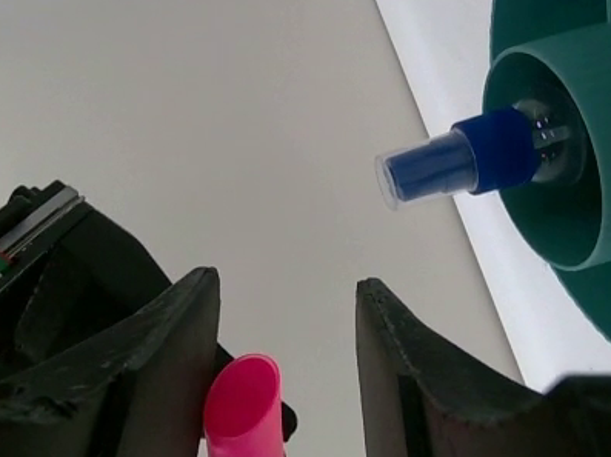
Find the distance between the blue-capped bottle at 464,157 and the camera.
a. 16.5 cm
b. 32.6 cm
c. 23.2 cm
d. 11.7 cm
a
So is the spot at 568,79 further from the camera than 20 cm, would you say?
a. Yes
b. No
b
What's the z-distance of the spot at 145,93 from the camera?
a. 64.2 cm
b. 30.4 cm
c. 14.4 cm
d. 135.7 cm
a
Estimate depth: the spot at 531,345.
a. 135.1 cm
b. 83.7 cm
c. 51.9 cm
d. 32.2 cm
c
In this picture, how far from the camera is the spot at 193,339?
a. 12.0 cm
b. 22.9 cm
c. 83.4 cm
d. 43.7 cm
a
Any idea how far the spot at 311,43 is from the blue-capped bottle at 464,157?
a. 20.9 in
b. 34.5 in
a
